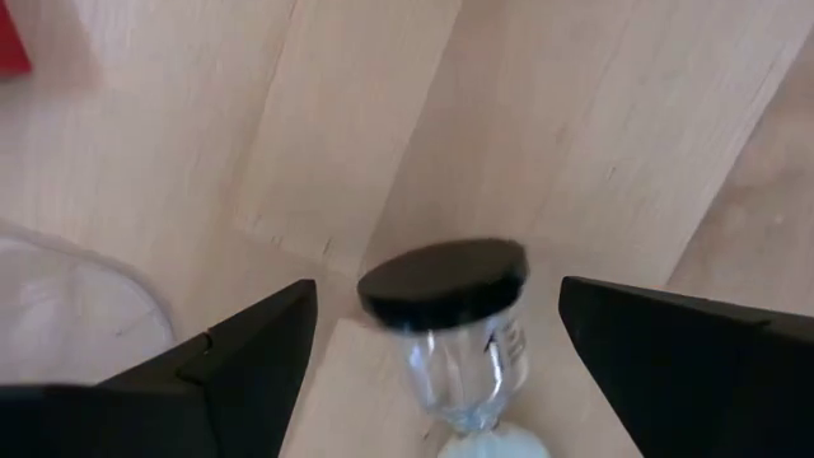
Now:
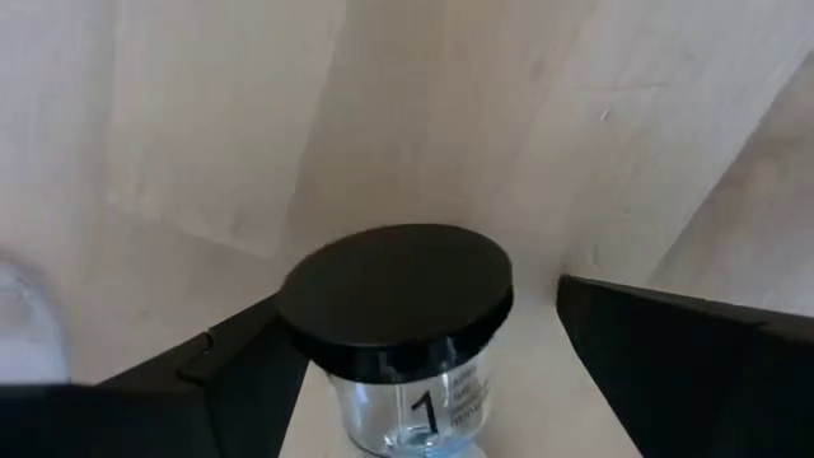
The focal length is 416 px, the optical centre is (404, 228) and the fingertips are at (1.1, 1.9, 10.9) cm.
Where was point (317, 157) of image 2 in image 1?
[397, 198]
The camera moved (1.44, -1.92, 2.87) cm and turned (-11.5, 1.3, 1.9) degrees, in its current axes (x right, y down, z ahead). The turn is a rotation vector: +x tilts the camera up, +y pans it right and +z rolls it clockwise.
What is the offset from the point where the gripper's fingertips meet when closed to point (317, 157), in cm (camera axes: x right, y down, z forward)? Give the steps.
Match in image 1: (397, 198)
Lens distortion: small
Corrected for the turn = (397, 198) rotated by (11.5, -1.3, -1.9) degrees = (385, 112)
Disparity in x = 385 - 317 = 68 px
Pixels from centre = 385 - 404 = -19 px
Depth = (focal length × move right - pixels from centre × move ahead) / disparity = (416 × 1.44 - (-19) × 2.87) / 68 = (599.04 - (-54.53)) / 68 = 653.57 / 68 = 9.6 cm
Right of the camera = (x - centre x) × depth / focal length = (317 - 404) × 9.6 / 416 = -2.0 cm
Down from the camera = (y - centre y) × depth / focal length = (157 - 228) × 9.6 / 416 = -1.6 cm
From the fingertips = (right, down, depth) - fingertips = (-2.0, -1.6, 9.6) - (1.1, 1.9, 10.9) = (-3.1, -3.5, -1.3) cm
If I closed now, would that point be between the fingertips? no
